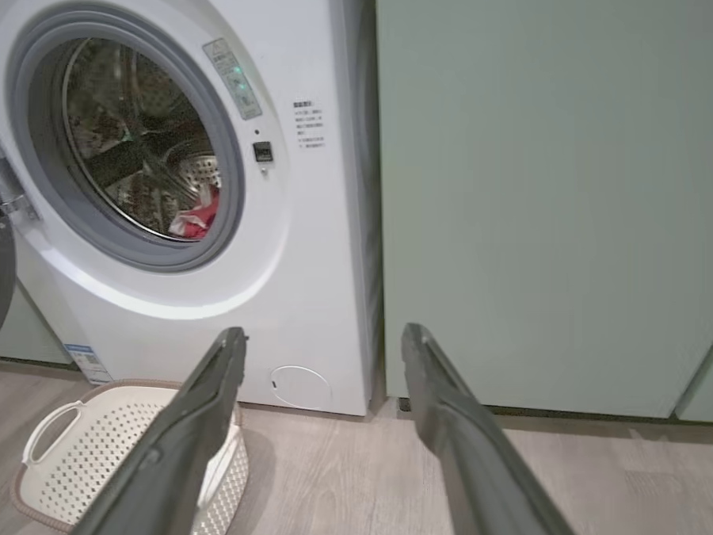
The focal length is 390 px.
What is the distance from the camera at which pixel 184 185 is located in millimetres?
789

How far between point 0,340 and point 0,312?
0.34 meters

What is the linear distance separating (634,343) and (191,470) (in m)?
0.60

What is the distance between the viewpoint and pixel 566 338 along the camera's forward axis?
52.6 centimetres

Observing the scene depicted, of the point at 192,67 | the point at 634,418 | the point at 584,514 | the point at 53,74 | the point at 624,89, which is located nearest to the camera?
the point at 624,89

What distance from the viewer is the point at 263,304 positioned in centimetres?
55.6

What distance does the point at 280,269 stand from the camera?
0.52m

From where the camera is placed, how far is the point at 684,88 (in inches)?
14.19

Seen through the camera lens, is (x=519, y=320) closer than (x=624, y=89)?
No

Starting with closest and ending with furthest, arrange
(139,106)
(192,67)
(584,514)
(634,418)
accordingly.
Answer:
(192,67) < (584,514) < (634,418) < (139,106)

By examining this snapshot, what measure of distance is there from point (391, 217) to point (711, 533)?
0.60 metres

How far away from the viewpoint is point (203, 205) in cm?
66.7

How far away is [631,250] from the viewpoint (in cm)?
44.9

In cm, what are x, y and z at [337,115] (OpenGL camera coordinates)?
(-2.0, 15.5, -39.7)

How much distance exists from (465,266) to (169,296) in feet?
1.49

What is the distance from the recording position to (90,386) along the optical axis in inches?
31.67

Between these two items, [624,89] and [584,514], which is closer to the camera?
[624,89]

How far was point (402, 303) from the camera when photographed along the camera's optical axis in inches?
20.77

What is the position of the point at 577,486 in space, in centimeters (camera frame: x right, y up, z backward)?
(32.7, -32.5, -58.5)

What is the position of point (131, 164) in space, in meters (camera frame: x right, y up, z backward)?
(-0.456, 0.210, -0.748)

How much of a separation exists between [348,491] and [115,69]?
2.758ft

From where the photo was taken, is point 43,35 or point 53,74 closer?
point 43,35

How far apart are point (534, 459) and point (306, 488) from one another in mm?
362
